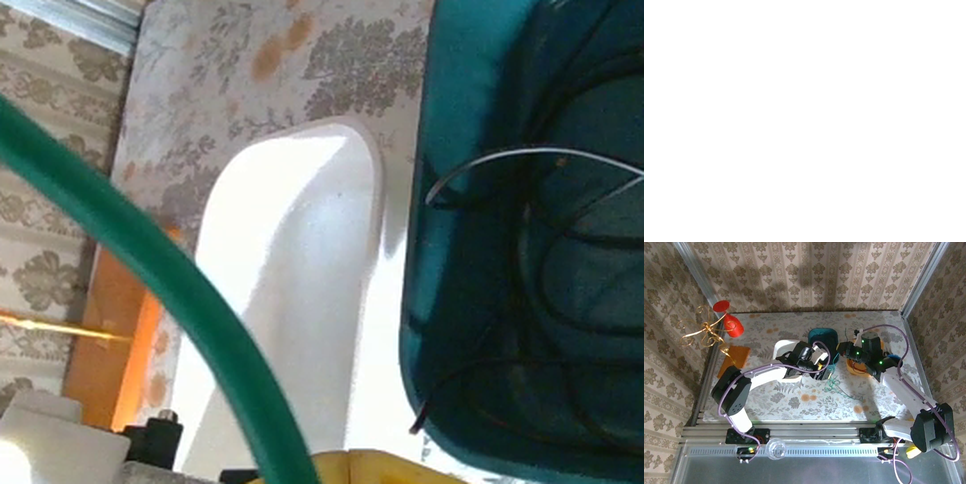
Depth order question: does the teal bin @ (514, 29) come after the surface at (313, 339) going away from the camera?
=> no
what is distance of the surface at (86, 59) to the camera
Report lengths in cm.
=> 84.1 cm
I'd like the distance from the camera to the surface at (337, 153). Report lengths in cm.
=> 40.0 cm
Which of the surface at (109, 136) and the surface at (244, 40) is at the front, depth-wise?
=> the surface at (244, 40)
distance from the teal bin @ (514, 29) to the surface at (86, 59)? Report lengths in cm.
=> 63.8 cm
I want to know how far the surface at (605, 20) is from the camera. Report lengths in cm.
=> 32.1 cm
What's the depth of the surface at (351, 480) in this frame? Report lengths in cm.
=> 8.0 cm
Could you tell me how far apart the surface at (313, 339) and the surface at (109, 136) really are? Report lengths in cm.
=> 52.1 cm
